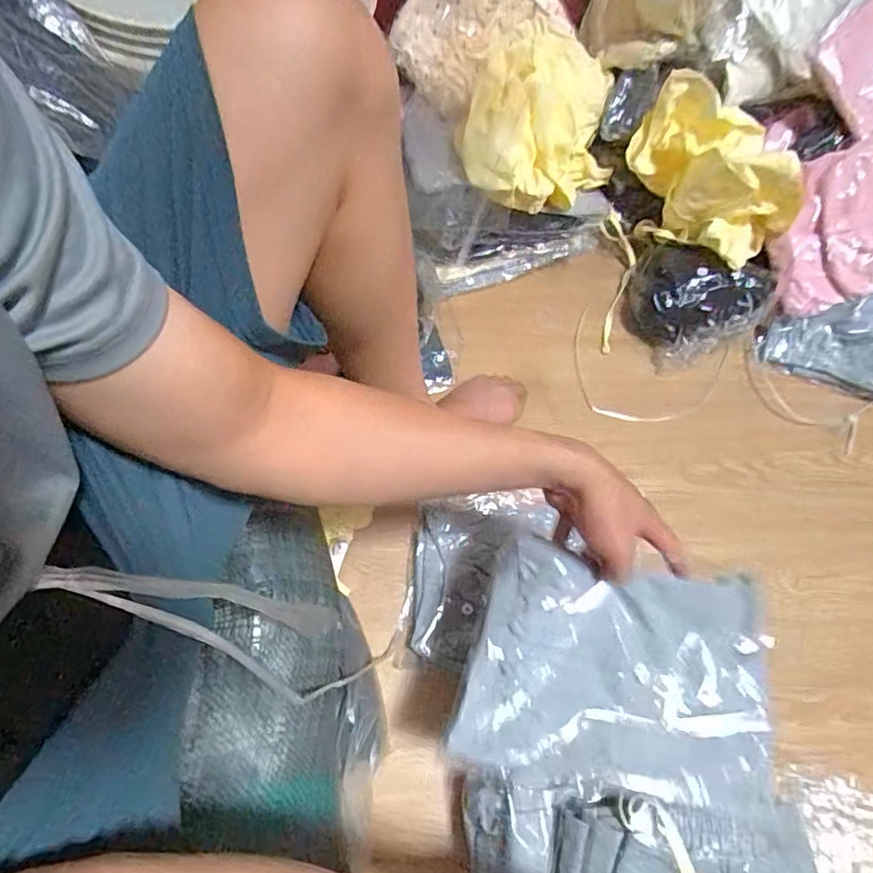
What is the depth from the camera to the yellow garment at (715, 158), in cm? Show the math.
Edges: (647, 112), (786, 232)
True size across the view ≈ 23.1 cm
Apparent size = √((786 − 647)² + (232 − 112)²) = 184 px
Focal length ≈ 560 px
Distance = focal length × true size / apparent size = 560 × 23.1 / 184 = 70.3 cm
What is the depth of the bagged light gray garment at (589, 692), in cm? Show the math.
Edges: (466, 667), (771, 725)
True size across the view ≈ 26.4 cm
Apparent size = √((771 − 466)² + (725 − 667)²) = 310 px
Distance = focal length × true size / apparent size = 560 × 26.4 / 310 = 47.7 cm
